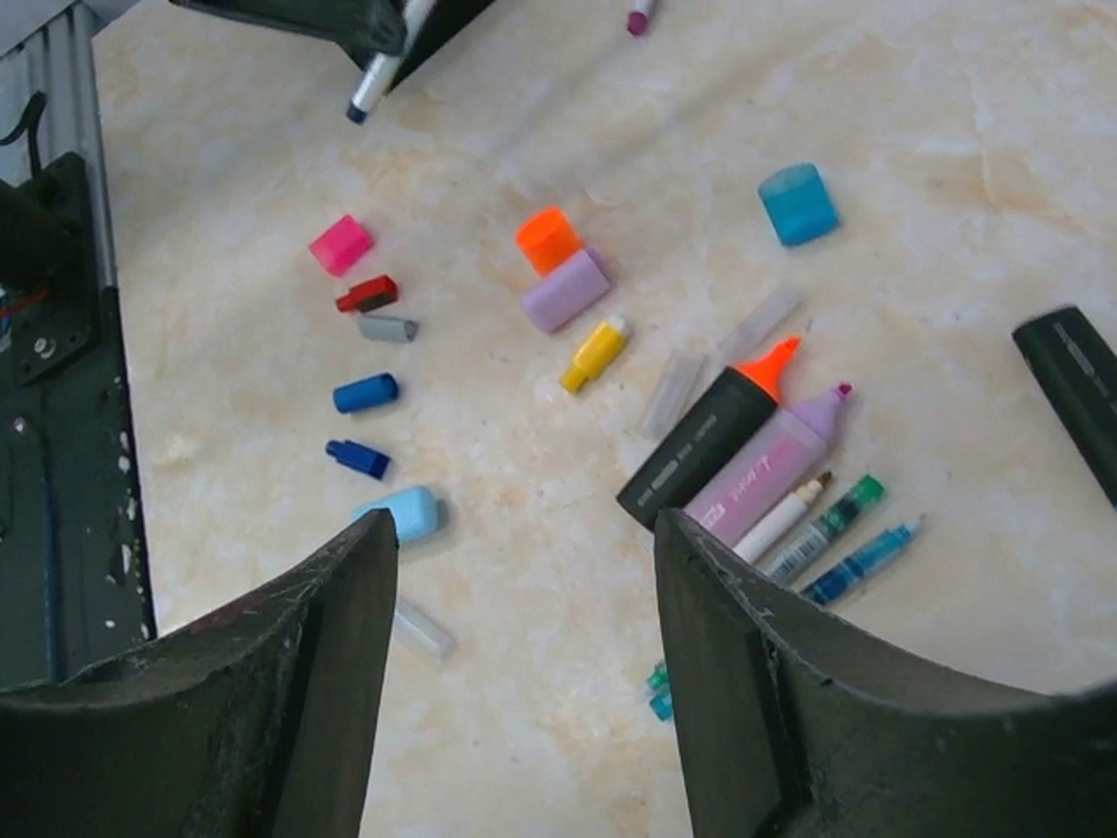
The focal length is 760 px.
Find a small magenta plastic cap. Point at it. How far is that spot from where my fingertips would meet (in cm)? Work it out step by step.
Where the fingertips would meet: at (526, 528), depth: about 14.9 cm
Small magenta plastic cap: at (342, 243), depth: about 42.8 cm
Ahead = object depth - fingertip depth = 42.8 - 14.9 = 27.9 cm
Right of the fingertips: about -11.2 cm
Down from the fingertips: about -12.3 cm
Distance = sqrt(ahead^2 + right^2 + down^2) = sqrt(27.9^2 + (-11.2)^2 + (-12.3)^2) = 32.5 cm
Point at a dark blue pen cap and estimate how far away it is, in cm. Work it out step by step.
Pixel: (363, 393)
Edge pixels: (334, 402), (396, 385)
Apparent span = sqrt((396 - 334)^2 + (402 - 385)^2) = 64 px
Actual span: about 3.5 cm
Distance from the camera = focal length * actual span / apparent span = 760 * 3.5 / 64 = 41.6 cm
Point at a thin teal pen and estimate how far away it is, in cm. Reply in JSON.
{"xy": [887, 545], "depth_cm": 27.5}
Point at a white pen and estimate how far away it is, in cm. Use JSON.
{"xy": [384, 65], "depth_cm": 30.8}
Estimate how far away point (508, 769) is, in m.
0.304
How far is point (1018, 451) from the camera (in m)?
0.276
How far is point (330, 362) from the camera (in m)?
0.417
